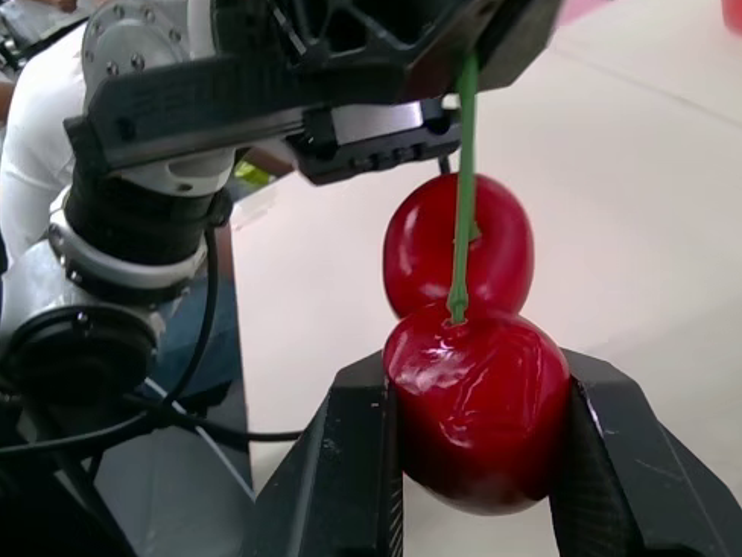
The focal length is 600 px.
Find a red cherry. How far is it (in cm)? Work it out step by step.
Position in the image: (482, 382)
Endpoints: (460, 509), (483, 310)
Size in the image = √((483 − 460)² + (509 − 310)²) = 200 px
True size ≈ 2.7 cm
Depth = focal length × true size / size in the image = 600 × 2.7 / 200 = 8.1 cm
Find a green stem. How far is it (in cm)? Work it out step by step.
Position in the image: (469, 75)
Endpoints: (459, 323), (473, 54)
Size in the image = √((473 − 459)² + (323 − 54)²) = 269 px
True size ≈ 3.6 cm
Depth = focal length × true size / size in the image = 600 × 3.6 / 269 = 8.0 cm
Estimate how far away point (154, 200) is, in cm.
23.9
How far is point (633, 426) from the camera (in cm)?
6.8
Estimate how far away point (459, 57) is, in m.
0.08
